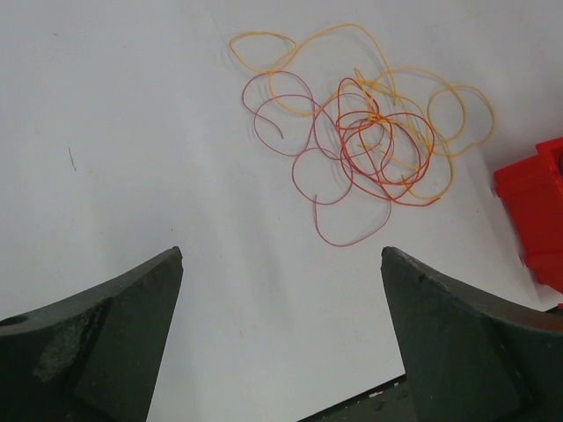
Operator check: the red bin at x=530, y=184 left or right of TCP? Answer in a sentence. Answer: I'd say right.
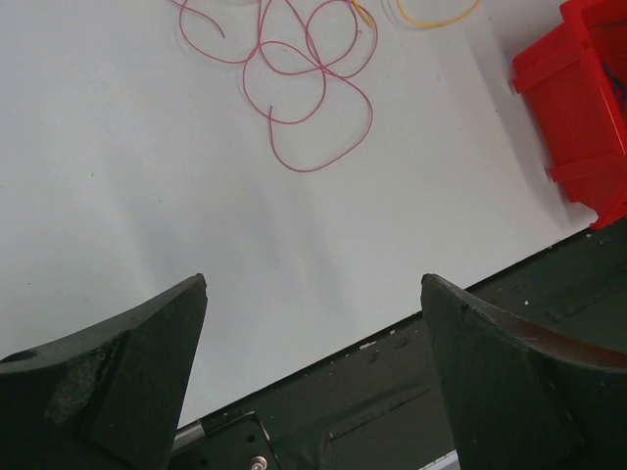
Operator check: the red bin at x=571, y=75 left or right of TCP? Answer in a sentence. Answer: I'd say right.
